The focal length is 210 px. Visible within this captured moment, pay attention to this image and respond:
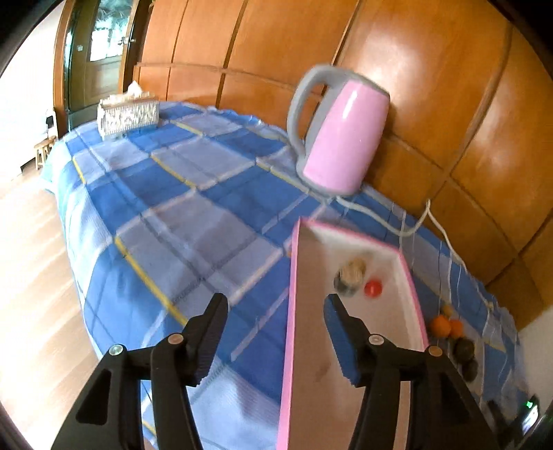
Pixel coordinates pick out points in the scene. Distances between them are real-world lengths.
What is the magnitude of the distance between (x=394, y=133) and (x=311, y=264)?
1.345 feet

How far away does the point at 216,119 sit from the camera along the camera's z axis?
55.7 centimetres

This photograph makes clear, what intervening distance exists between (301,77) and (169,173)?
0.442 metres

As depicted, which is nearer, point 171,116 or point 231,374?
point 231,374

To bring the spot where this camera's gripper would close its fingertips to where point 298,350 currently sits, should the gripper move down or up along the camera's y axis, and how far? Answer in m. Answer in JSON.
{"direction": "down", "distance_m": 0.073}

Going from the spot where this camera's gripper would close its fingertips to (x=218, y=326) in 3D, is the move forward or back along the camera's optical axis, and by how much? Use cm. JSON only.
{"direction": "back", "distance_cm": 3.7}

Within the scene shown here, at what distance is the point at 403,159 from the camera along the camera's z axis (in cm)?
43.2

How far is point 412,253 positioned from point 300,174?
10.98 inches

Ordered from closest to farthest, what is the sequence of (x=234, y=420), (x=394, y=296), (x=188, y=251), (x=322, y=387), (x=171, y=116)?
1. (x=234, y=420)
2. (x=322, y=387)
3. (x=188, y=251)
4. (x=394, y=296)
5. (x=171, y=116)

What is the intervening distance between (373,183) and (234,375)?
0.534 metres

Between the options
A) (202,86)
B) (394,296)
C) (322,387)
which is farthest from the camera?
(202,86)

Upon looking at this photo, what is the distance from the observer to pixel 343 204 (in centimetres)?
39.1

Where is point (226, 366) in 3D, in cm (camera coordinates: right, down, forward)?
(-4.2, 11.2, 16.1)

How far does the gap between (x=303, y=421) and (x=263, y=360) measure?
72mm

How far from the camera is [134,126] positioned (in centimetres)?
38.9

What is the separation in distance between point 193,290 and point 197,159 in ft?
0.930

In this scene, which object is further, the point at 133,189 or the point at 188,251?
the point at 133,189

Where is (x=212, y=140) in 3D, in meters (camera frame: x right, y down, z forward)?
(-0.147, -0.236, 0.449)

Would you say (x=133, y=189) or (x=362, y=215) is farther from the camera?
(x=362, y=215)

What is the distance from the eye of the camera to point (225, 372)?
0.516 feet

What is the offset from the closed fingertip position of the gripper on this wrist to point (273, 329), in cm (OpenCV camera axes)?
(-0.1, 5.3, 6.7)

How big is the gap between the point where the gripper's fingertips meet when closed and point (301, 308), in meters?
0.102

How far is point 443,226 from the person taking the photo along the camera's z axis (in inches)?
17.39

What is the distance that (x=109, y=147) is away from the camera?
1.123 feet

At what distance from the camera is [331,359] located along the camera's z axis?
0.615 feet

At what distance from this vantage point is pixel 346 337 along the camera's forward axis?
77 millimetres

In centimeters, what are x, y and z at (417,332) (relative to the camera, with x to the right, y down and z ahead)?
(18.8, 12.2, 21.4)
